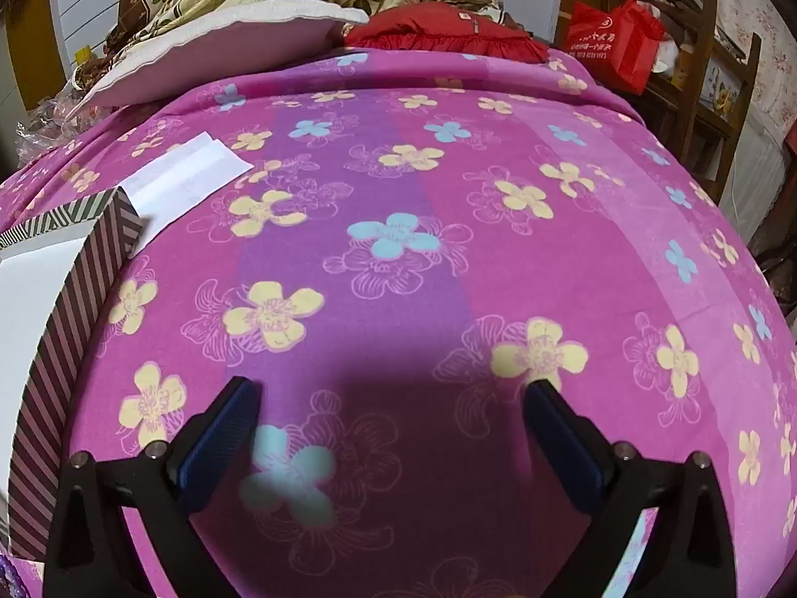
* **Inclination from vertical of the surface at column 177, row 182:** 86 deg
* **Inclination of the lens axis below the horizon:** 56 deg
